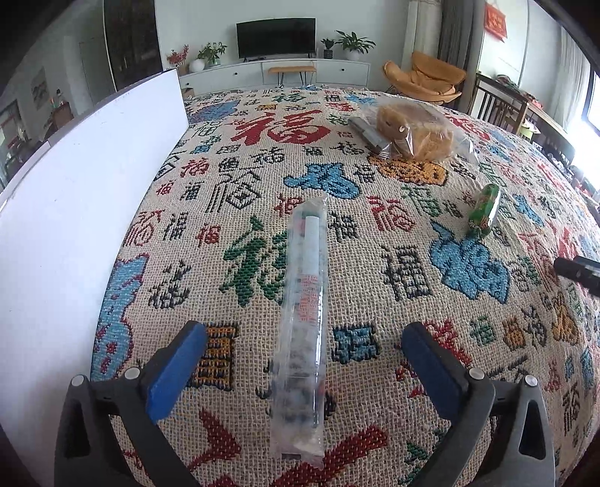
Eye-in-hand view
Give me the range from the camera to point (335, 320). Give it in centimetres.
11.5
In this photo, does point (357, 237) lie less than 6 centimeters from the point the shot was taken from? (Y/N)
N
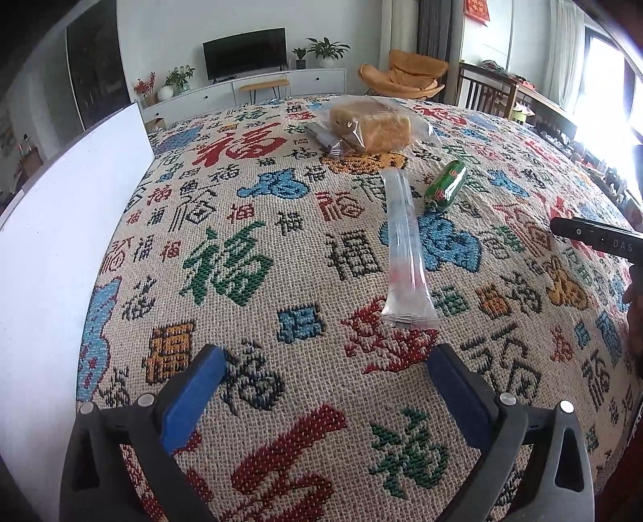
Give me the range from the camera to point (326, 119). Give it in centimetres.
32.1
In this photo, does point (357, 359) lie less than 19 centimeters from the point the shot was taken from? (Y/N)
Y
